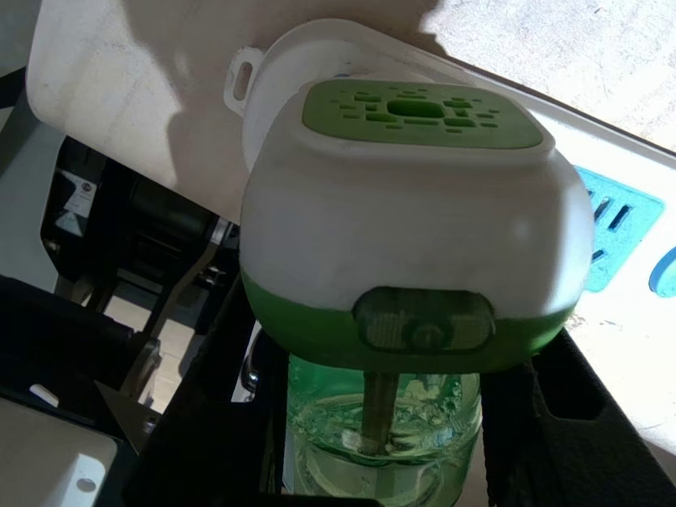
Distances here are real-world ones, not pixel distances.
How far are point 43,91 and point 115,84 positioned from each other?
0.087 ft

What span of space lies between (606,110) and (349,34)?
0.083 m

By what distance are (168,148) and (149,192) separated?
65.9 centimetres

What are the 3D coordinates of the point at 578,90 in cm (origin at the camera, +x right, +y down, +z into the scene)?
(7.3, -5.0, 15.9)

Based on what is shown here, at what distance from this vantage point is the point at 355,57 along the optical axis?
0.474 feet

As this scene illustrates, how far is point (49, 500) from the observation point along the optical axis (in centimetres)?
28.6

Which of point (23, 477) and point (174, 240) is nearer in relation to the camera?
point (23, 477)

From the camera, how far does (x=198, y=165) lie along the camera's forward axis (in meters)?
0.186

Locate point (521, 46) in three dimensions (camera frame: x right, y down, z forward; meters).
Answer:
(0.055, -0.062, 0.155)

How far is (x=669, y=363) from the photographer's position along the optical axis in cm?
20.5

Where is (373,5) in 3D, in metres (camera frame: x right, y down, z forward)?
(0.010, -0.073, 0.153)

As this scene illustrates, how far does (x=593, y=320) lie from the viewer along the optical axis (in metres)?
0.195

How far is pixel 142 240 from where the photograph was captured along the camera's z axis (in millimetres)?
823

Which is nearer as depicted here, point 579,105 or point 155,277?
point 579,105

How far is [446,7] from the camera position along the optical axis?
153mm

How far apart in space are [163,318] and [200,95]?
0.676 metres

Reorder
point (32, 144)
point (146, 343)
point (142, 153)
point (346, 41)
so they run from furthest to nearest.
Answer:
1. point (32, 144)
2. point (146, 343)
3. point (142, 153)
4. point (346, 41)

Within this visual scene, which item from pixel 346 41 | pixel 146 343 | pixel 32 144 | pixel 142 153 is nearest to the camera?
pixel 346 41

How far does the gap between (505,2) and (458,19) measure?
0.54 inches

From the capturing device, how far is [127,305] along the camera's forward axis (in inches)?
32.54

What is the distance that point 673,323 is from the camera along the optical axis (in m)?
0.192

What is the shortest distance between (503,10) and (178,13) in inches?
3.81
